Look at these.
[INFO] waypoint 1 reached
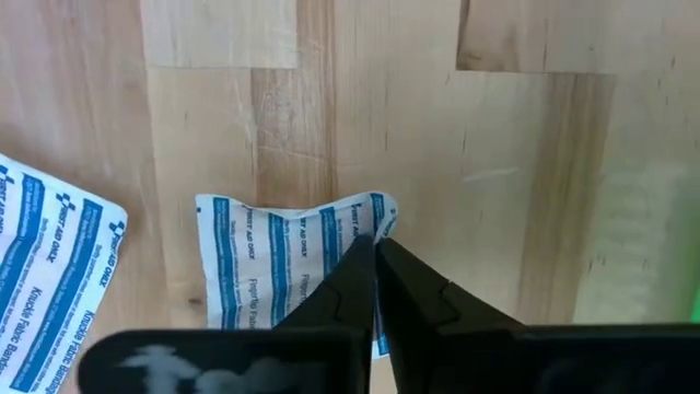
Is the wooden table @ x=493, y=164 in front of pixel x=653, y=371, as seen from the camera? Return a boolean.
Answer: False
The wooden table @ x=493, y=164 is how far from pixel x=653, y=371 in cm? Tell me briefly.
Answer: Straight-line distance, pixel x=653, y=371 to the wooden table @ x=493, y=164: 7.3 cm.
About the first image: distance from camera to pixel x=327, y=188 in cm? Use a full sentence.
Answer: Measured from the camera, pixel x=327, y=188 is 10.7 cm away.
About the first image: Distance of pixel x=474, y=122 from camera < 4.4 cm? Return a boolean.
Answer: False
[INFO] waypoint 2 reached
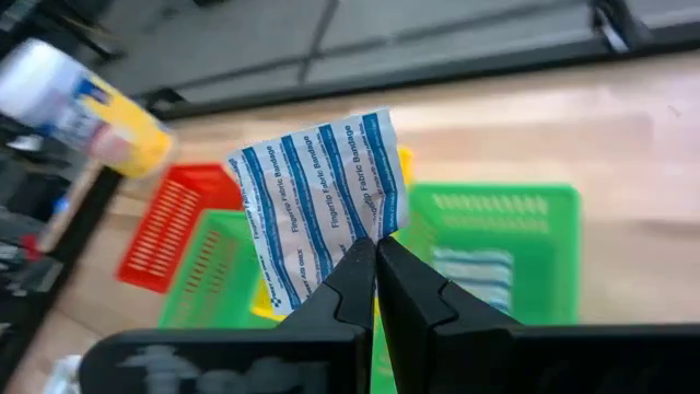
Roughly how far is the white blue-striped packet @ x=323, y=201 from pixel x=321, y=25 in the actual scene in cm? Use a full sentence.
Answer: The estimated distance from pixel x=321, y=25 to the white blue-striped packet @ x=323, y=201 is 244.0 cm.
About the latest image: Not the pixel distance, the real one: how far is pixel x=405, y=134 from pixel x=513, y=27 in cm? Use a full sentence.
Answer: The distance of pixel x=405, y=134 from pixel x=513, y=27 is about 150.5 cm.
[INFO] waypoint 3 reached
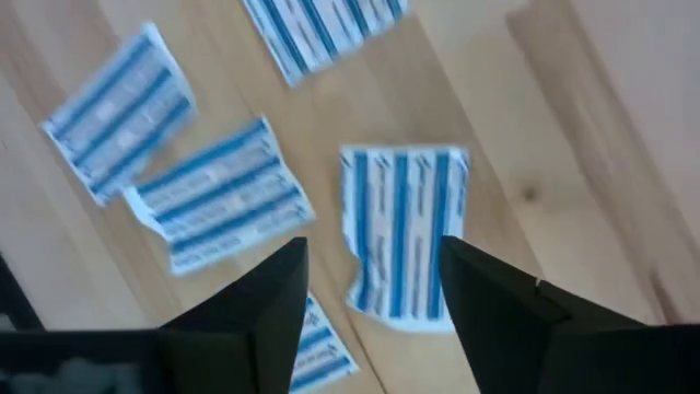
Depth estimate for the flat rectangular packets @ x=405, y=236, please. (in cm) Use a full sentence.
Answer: The depth at the flat rectangular packets @ x=405, y=236 is 16.8 cm.
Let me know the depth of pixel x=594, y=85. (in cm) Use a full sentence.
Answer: The distance from the camera to pixel x=594, y=85 is 14.6 cm.
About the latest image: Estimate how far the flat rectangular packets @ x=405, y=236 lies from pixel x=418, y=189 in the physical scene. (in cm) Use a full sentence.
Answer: Going straight from pixel x=418, y=189 to the flat rectangular packets @ x=405, y=236 covers 2.3 cm.
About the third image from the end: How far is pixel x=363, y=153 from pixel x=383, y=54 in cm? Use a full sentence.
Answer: A straight line from pixel x=363, y=153 to pixel x=383, y=54 would be 2.8 cm long.
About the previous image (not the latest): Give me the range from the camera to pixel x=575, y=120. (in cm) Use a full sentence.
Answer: Pixel x=575, y=120 sits 29.3 cm from the camera.
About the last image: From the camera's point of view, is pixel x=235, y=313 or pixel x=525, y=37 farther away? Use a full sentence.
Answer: As for pixel x=525, y=37 and pixel x=235, y=313, the farther away is pixel x=525, y=37.
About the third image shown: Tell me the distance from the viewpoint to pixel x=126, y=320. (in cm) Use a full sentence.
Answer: Relative to the camera, pixel x=126, y=320 sits at a depth of 21.0 cm.
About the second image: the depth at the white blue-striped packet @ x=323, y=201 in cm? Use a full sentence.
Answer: From the lens, the white blue-striped packet @ x=323, y=201 is about 12.1 cm away.
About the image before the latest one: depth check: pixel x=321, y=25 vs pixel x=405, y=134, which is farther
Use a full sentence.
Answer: Comparing pixel x=405, y=134 and pixel x=321, y=25, the more distant object is pixel x=321, y=25.
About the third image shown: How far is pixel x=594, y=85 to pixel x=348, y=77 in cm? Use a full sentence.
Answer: The distance from pixel x=594, y=85 to pixel x=348, y=77 is 10.3 cm.
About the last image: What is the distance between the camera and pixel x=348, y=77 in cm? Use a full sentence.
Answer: Pixel x=348, y=77 is at a depth of 16.2 cm.
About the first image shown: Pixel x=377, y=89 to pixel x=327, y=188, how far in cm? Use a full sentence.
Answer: The distance separating pixel x=377, y=89 and pixel x=327, y=188 is roughly 3.2 cm.
